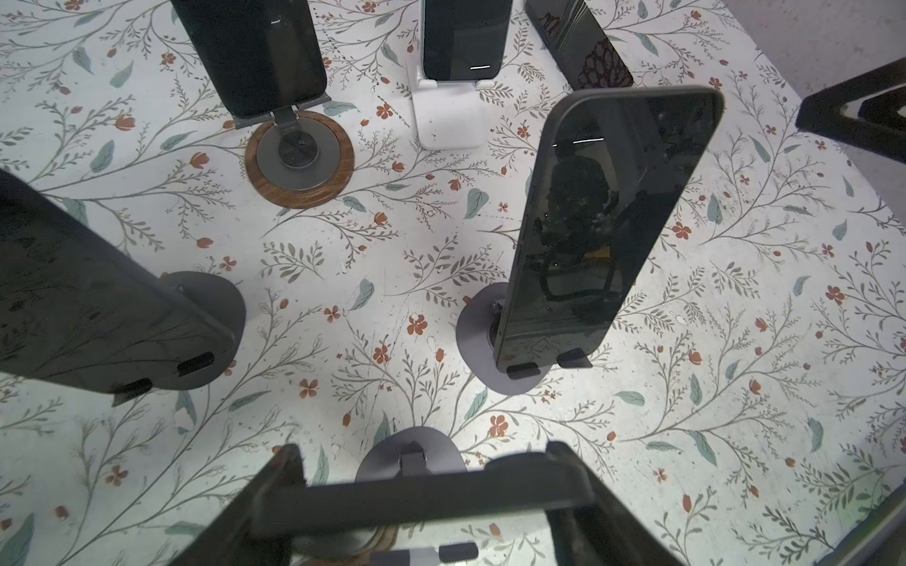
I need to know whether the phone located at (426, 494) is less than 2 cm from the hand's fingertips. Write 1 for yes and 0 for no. 0
